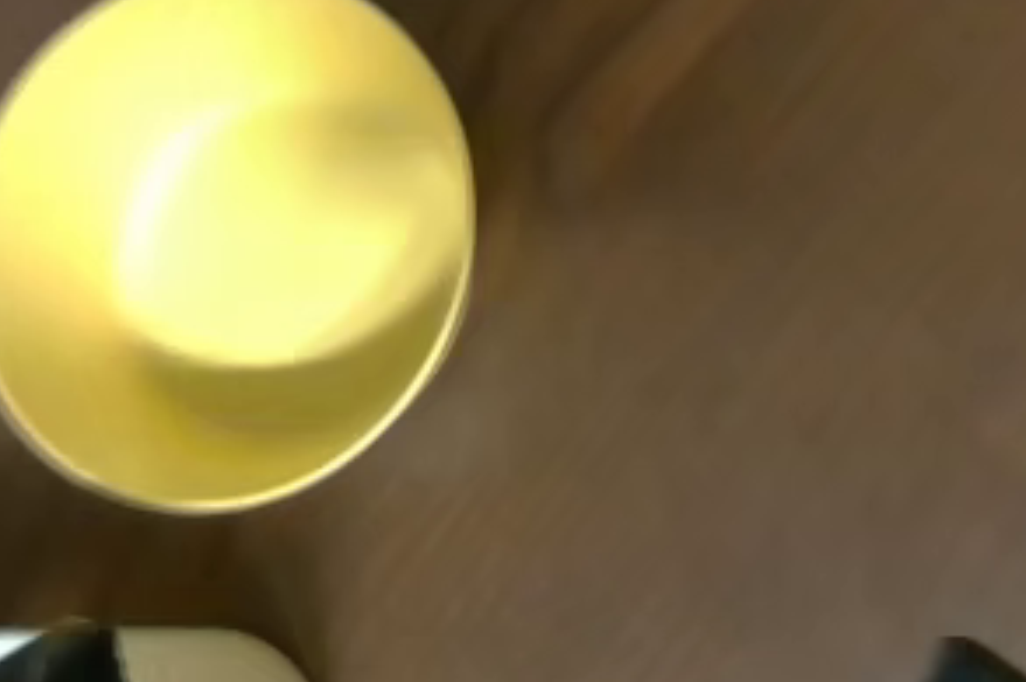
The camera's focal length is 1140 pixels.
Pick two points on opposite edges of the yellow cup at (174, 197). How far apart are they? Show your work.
Physical size ≈ 11.6 cm
Opposite edges: (35, 58), (394, 417)
Size in the image = √((394 − 35)² + (417 − 58)²) = 508 px
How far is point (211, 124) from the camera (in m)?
0.294
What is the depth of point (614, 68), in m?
0.276
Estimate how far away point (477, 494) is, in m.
0.270
